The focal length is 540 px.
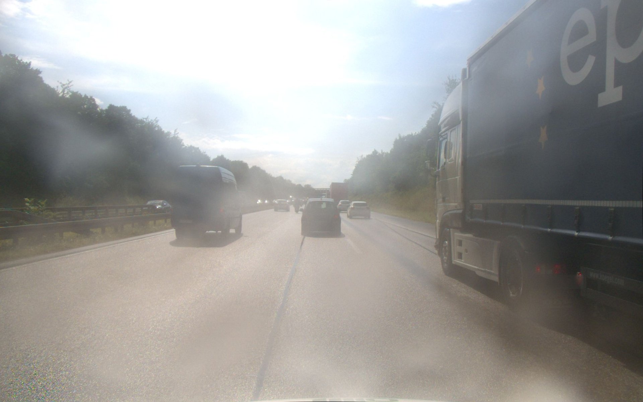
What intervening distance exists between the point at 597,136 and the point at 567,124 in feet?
2.55

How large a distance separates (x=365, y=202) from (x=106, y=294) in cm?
3769

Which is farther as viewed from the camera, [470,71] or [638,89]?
[470,71]

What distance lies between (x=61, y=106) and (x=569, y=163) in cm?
7521

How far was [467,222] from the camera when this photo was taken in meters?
9.86

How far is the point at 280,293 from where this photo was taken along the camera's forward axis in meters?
8.69

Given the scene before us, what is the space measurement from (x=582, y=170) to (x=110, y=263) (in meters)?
10.4

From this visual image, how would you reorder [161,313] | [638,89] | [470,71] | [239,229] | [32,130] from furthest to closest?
[32,130], [239,229], [470,71], [161,313], [638,89]

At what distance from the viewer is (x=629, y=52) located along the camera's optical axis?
496 cm

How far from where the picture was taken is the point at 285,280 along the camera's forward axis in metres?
10.0

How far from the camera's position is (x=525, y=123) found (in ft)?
24.1

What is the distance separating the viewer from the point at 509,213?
25.2 ft

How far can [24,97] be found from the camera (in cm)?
6363

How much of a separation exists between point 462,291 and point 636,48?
5.12m

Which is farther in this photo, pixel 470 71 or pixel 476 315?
pixel 470 71

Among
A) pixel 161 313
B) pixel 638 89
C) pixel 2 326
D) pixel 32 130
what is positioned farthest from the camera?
pixel 32 130

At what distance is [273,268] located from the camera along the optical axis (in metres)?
11.8

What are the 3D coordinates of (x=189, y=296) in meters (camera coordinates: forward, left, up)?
(8.48, 2.16, -1.48)

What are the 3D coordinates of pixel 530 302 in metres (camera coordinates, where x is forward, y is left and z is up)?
(6.93, -2.61, -1.28)

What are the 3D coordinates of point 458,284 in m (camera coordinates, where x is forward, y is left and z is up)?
(10.09, -2.46, -1.54)

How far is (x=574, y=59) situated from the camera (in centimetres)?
597

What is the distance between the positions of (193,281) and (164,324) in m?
3.55

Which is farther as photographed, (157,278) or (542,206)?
(157,278)
